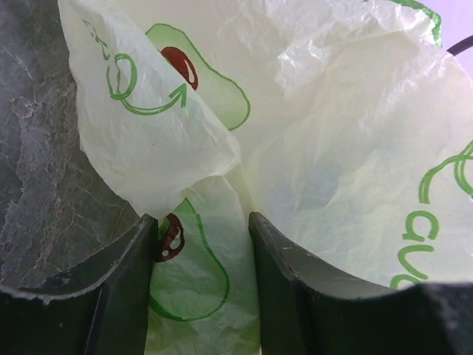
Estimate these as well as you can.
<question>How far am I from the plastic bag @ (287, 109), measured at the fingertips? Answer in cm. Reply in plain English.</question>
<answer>About 7.4 cm from the plastic bag.</answer>
